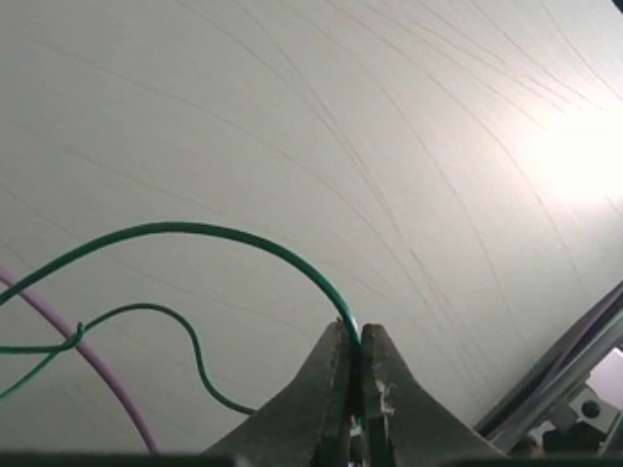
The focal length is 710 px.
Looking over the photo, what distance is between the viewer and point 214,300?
0.798m

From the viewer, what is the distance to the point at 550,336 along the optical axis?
83.0 centimetres

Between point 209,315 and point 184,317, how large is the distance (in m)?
0.028

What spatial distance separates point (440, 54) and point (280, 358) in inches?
15.14

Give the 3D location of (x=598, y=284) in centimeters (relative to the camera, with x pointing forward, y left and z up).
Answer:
(81.6, -34.3, -6.1)

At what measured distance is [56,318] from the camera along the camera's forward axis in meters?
0.791

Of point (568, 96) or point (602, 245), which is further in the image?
point (602, 245)

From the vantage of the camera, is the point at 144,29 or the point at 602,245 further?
the point at 602,245

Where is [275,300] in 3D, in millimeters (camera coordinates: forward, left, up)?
(801, 40, -77)

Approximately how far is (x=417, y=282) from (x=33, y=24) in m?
0.483

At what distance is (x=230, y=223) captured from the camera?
30.46 inches

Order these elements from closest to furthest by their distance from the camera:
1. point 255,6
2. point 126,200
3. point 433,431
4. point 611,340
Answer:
point 433,431, point 255,6, point 126,200, point 611,340

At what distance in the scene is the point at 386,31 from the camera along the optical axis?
72.7cm

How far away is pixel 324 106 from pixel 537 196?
0.860 ft

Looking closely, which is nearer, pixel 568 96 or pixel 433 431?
pixel 433 431

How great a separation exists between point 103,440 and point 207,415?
0.411 ft

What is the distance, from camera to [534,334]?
829 mm

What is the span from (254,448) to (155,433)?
0.813 meters

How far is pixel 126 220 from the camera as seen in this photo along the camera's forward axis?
768 millimetres

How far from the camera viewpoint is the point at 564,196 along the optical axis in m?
0.784

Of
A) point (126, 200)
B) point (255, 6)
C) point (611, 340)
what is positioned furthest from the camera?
point (611, 340)

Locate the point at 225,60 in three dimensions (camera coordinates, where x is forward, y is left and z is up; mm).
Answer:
(727, 87, 176)

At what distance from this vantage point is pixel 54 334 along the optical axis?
79.8 cm
